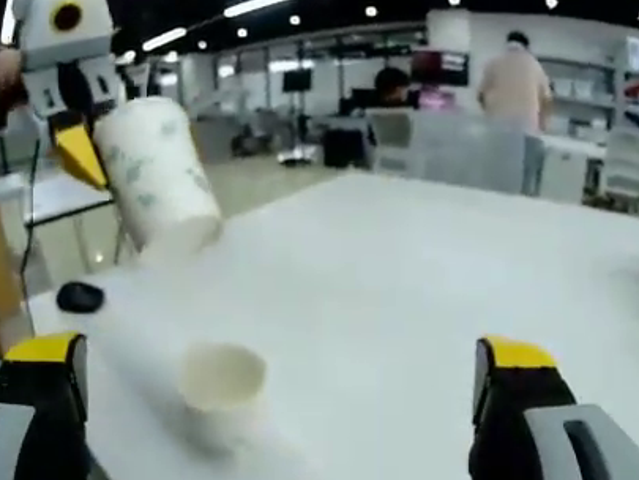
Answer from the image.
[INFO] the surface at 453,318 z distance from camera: 46 centimetres
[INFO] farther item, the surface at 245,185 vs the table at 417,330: the surface at 245,185
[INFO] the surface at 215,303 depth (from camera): 50 centimetres
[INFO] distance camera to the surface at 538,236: 70 centimetres
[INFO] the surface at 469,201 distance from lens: 96 centimetres
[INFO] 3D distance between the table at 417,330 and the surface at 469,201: 66 centimetres
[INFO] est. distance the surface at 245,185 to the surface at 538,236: 368 centimetres
